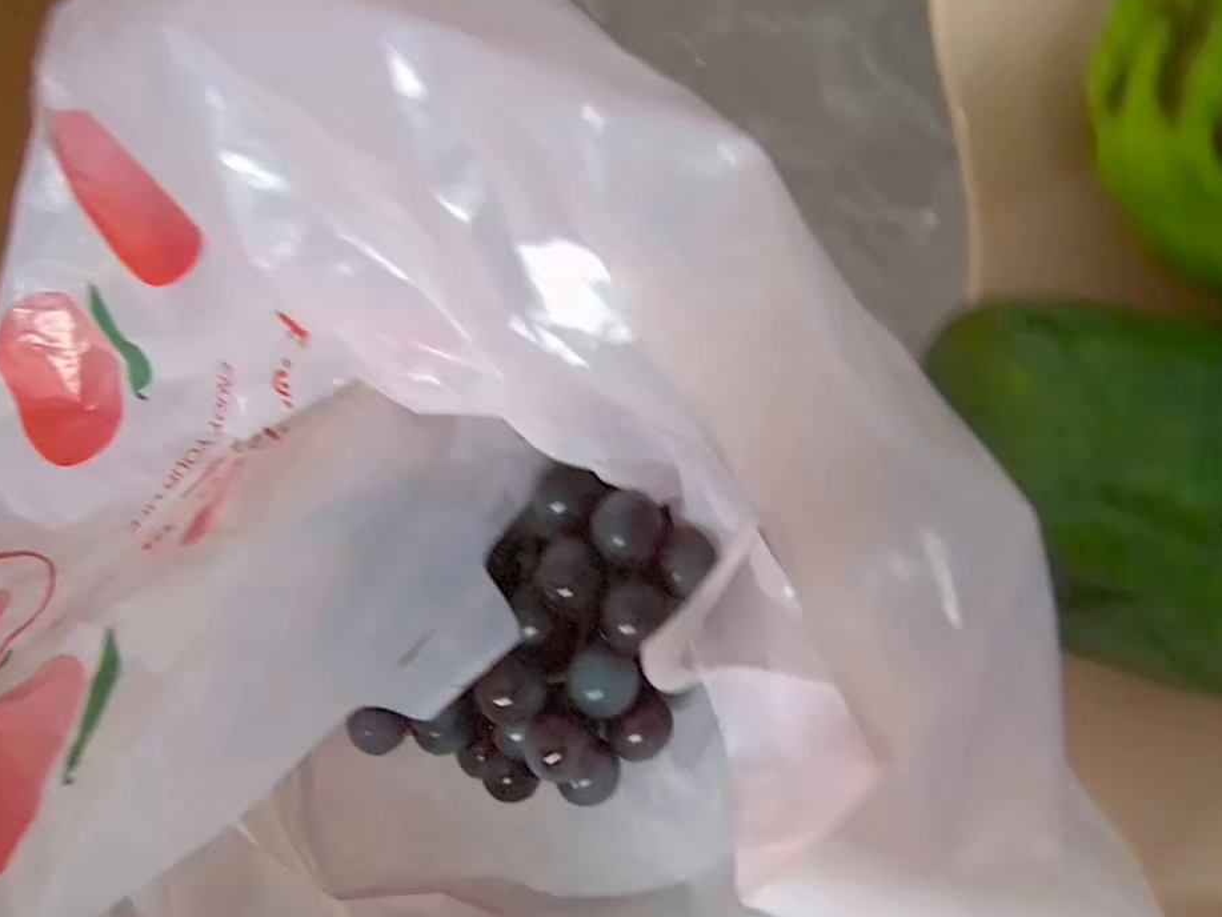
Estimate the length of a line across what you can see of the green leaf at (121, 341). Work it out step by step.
Real span ≈ 3.6 cm
Edge pixels: (94, 287), (146, 389)
Apparent span = √((146 − 94)² + (389 − 287)²) = 114 px
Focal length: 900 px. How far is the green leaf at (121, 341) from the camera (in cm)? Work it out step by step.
Distance = focal length × real span ÷ apparent span = 900 × 3.6 ÷ 114 = 28.4 cm
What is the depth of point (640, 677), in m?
0.231
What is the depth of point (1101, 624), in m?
0.119
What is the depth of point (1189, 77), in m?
0.106
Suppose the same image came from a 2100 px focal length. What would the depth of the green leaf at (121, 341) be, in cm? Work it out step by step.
Distance = focal length × real span ÷ apparent span = 2100 × 3.6 ÷ 114 = 66.3 cm
